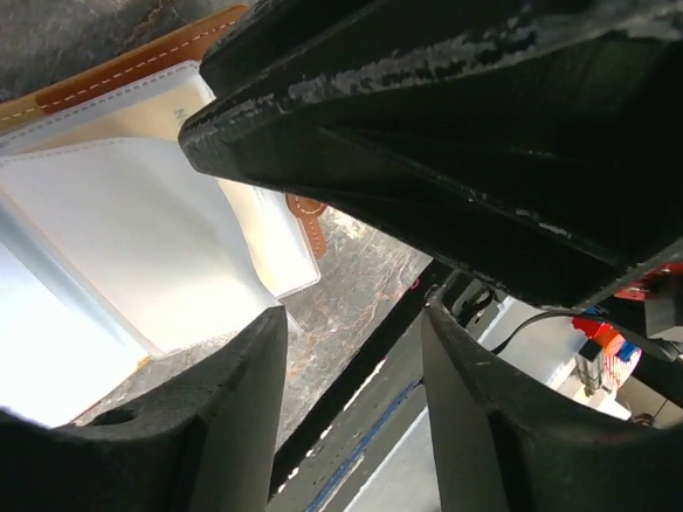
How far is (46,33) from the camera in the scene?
0.398ft

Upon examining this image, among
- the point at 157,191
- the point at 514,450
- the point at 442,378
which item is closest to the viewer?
the point at 514,450

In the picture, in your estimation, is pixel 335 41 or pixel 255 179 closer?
pixel 335 41

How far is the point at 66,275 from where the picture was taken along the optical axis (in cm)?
14.5

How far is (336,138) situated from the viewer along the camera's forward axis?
0.079 metres

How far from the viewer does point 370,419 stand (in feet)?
1.197

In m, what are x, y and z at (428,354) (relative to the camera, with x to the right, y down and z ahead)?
(0.023, 0.026, 0.131)

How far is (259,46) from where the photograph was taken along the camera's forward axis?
93mm

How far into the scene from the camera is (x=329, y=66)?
6.7 centimetres

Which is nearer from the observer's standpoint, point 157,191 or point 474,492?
point 474,492

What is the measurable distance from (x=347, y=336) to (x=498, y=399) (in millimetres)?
211

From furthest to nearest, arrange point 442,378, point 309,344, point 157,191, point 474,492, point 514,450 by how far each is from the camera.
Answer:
1. point 309,344
2. point 157,191
3. point 442,378
4. point 474,492
5. point 514,450

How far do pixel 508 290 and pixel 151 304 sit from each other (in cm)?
12.3

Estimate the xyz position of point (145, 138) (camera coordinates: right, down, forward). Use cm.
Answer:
(-5.1, -3.1, 13.3)

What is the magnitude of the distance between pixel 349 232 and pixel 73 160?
13.1 cm

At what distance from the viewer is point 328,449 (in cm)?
34.4

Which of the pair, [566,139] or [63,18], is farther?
[63,18]

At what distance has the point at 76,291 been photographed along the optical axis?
0.494 feet

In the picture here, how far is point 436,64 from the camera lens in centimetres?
5.4

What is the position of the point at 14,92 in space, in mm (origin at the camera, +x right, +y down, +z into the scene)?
(-79, -39, 124)

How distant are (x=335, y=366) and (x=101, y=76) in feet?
0.682

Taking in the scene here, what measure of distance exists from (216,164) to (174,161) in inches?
2.05

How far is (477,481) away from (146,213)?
4.50 inches
